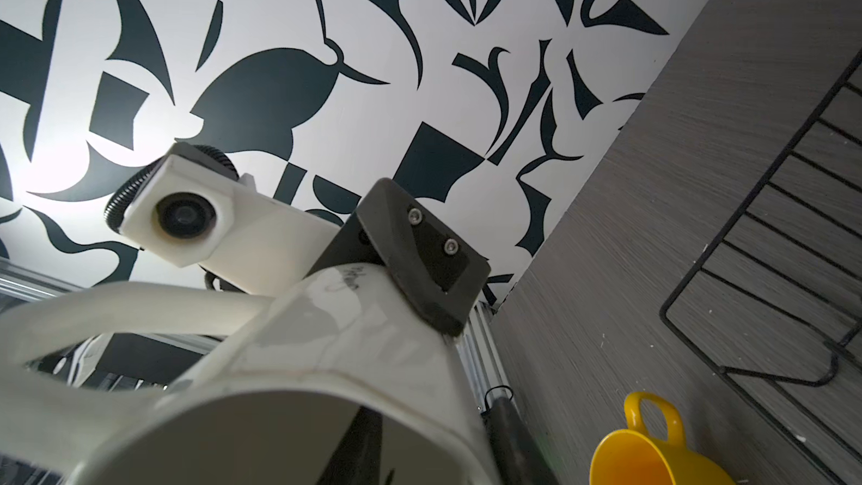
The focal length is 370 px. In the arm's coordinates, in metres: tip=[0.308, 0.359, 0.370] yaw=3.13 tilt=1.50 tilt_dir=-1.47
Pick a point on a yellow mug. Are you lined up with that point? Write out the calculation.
Yellow mug: at (654, 484)
Where the gripper would land if lowered straight down: below the image
Gap right in the image: about -0.130 m
Gap up in the image: about 0.088 m
Image right, in the arm's axes = (cos(yaw), sin(yaw)) = (cos(3.13), sin(3.13)) = (-1.000, 0.012)
Image up, in the arm's axes = (-sin(yaw), cos(yaw)) = (-0.012, -1.000)
Move = gap right * image right + gap up * image up = -0.130 * (-1.000, 0.012) + 0.088 * (-0.012, -1.000) = (0.129, -0.090) m
Goal = tip + move = (0.308, 0.359) + (0.129, -0.090) = (0.437, 0.269) m
Distance to move = sqrt(0.129^2 + (-0.090)^2) = 0.157 m
Lined up (within 0.02 m)? 0.157 >= 0.02, so no
